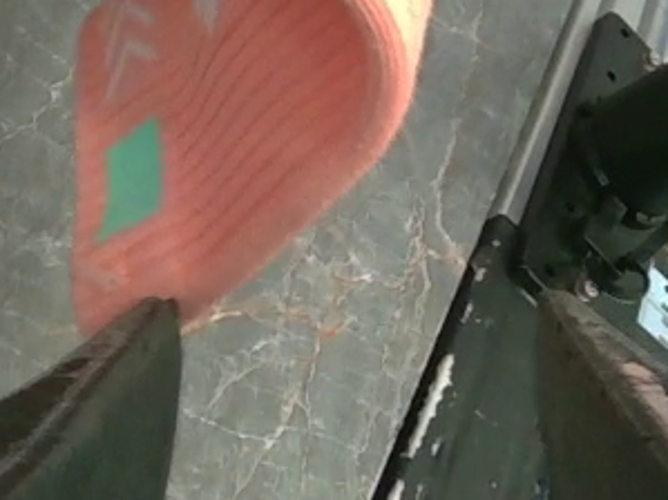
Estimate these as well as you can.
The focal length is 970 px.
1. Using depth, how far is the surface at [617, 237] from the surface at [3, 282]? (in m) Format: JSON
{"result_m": 0.27}
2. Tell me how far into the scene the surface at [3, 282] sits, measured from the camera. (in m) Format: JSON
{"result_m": 0.27}
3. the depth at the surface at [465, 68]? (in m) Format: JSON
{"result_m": 0.44}
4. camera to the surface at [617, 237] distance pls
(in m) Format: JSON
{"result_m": 0.43}
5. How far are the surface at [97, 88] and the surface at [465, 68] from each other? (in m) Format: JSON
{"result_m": 0.29}
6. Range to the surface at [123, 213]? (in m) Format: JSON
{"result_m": 0.15}
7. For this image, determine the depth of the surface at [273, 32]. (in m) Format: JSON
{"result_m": 0.13}
